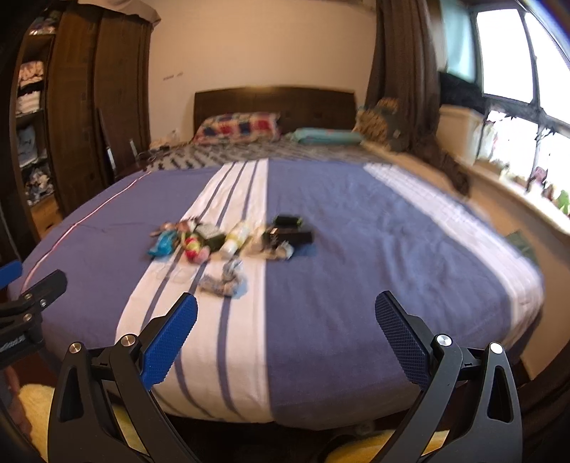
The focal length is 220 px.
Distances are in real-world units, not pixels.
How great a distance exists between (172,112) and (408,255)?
2259 millimetres

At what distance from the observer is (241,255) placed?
1.162 ft

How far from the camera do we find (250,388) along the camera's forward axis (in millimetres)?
194

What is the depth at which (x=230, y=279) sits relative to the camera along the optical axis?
0.936 ft

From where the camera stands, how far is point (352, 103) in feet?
5.548

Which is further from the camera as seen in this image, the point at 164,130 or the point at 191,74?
the point at 164,130

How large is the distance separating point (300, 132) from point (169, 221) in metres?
1.345

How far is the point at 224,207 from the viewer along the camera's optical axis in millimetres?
529

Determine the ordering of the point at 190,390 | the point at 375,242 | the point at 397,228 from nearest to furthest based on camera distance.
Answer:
the point at 190,390 < the point at 375,242 < the point at 397,228

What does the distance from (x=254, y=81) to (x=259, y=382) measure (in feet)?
6.931

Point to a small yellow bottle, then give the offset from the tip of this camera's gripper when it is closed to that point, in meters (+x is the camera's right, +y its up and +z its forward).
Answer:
(236, 239), offset (-0.081, 0.028, 0.232)

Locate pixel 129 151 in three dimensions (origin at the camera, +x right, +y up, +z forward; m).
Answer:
(-1.352, 0.728, 1.460)

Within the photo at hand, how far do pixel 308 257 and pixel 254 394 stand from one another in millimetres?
217

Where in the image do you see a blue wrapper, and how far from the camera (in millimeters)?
[164,243], 350 millimeters

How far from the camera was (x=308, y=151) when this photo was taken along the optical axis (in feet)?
3.960

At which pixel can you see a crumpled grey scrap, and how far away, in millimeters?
(224, 280), 286 millimeters

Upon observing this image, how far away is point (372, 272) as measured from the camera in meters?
0.306

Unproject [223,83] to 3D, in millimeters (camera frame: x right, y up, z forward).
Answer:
(-557, 1386, 1609)

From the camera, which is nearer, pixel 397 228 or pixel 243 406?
pixel 243 406

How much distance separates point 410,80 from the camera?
1.028 metres
